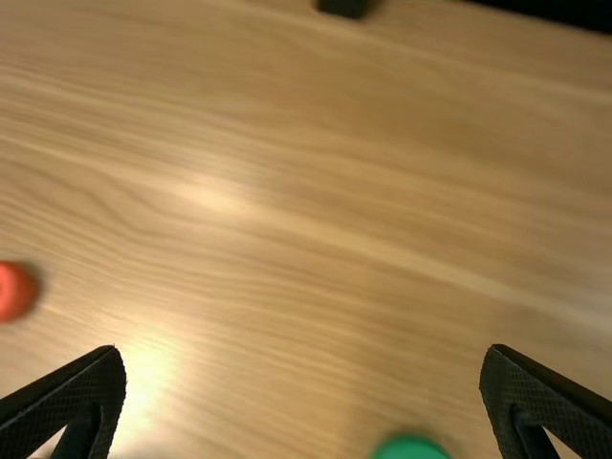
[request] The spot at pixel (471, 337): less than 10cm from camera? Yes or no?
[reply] No
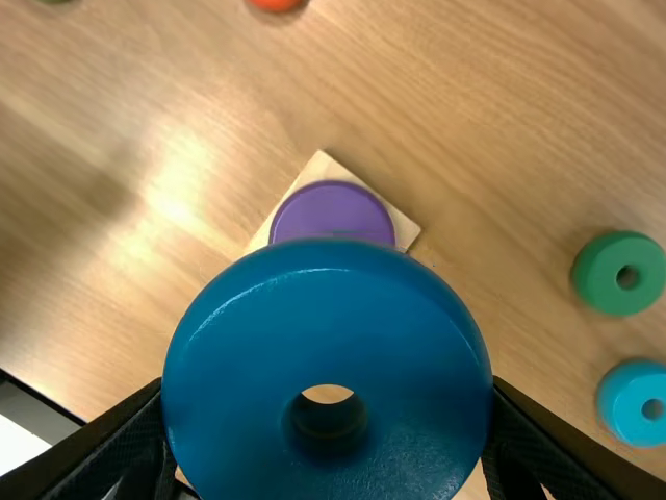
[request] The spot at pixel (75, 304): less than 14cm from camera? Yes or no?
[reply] No
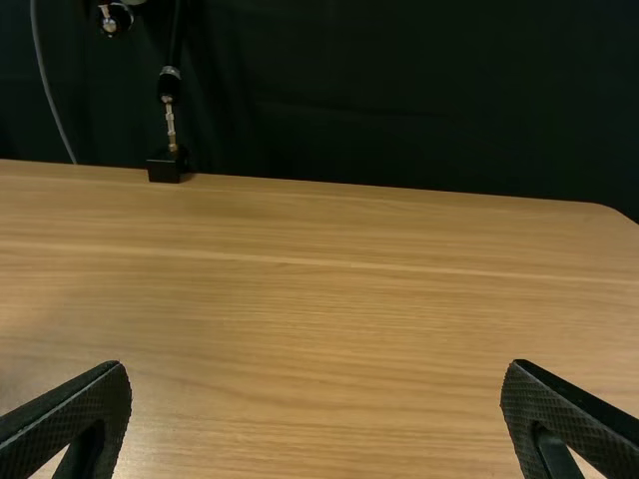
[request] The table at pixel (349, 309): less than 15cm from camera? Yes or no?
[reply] No
